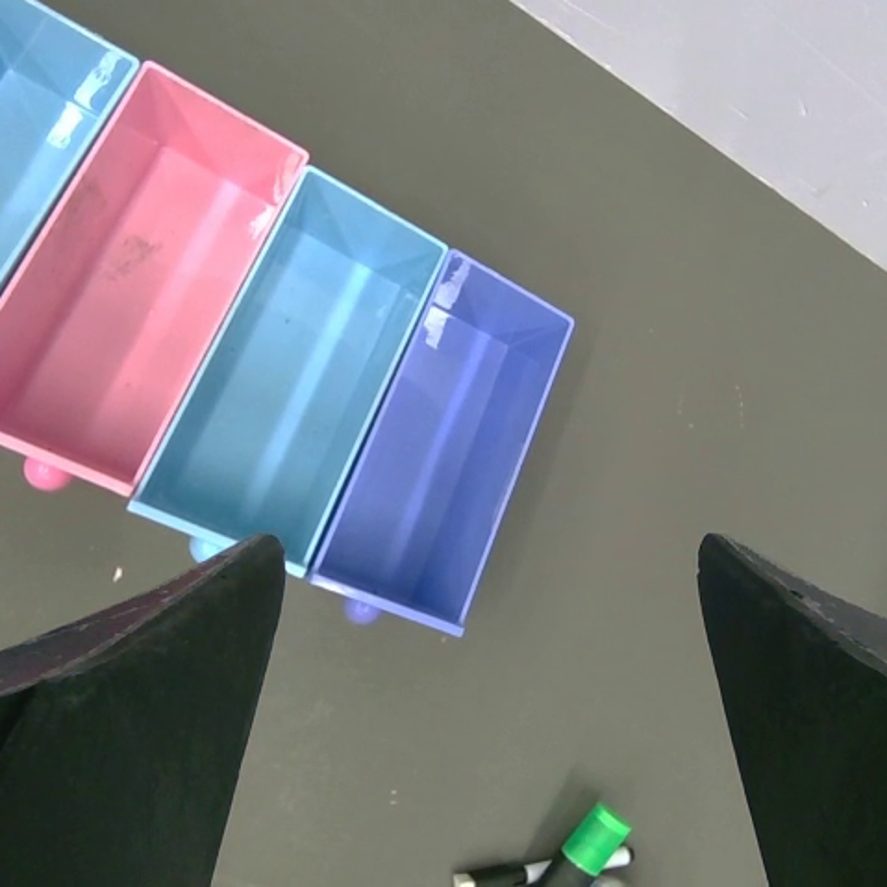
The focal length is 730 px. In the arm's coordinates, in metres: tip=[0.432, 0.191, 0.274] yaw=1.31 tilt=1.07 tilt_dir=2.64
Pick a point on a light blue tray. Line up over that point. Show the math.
Light blue tray: pixel (19, 86)
Spot straight below the gripper: (330, 550)
Gap right in the picture ≈ -0.144 m
Gap up in the picture ≈ 0.217 m
Picture right, in the arm's axes = (cos(yaw), sin(yaw)) = (cos(1.31), sin(1.31)) = (0.258, 0.966)
Picture up, in the arm's axes = (-sin(yaw), cos(yaw)) = (-0.966, 0.258)
Move = gap right × picture right + gap up × picture up = -0.144 × (0.258, 0.966) + 0.217 × (-0.966, 0.258) = (-0.247, -0.083) m
Target = tip + move = (0.432, 0.191) + (-0.247, -0.083) = (0.185, 0.108) m
Length of the move = √((-0.247)² + (-0.083)²) = 0.261 m
Already lined up (within 0.02 m)? 0.261 ≥ 0.02, so no
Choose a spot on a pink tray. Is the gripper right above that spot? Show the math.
Pink tray: pixel (76, 369)
Spot straight below the gripper: (330, 550)
Gap right in the picture ≈ -0.110 m
Gap up in the picture ≈ 0.084 m
Picture right, in the arm's axes = (cos(yaw), sin(yaw)) = (cos(1.31), sin(1.31)) = (0.258, 0.966)
Picture up, in the arm's axes = (-sin(yaw), cos(yaw)) = (-0.966, 0.258)
Move = gap right × picture right + gap up × picture up = -0.110 × (0.258, 0.966) + 0.084 × (-0.966, 0.258) = (-0.110, -0.085) m
Target = tip + move = (0.432, 0.191) + (-0.110, -0.085) = (0.322, 0.106) m
Length of the move = √((-0.110)² + (-0.085)²) = 0.139 m
Lined up (within 0.02 m)? 0.139 ≥ 0.02, so no
